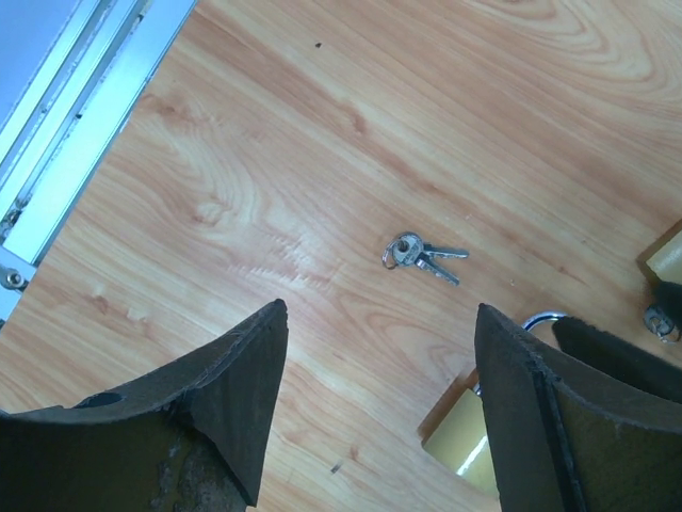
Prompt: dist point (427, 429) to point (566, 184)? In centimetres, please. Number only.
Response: 17.0

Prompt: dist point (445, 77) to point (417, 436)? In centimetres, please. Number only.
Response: 21.5

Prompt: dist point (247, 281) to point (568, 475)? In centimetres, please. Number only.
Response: 22.6

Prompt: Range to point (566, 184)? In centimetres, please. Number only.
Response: 26.2

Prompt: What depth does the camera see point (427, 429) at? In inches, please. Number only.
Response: 10.9

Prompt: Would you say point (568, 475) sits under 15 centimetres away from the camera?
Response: yes

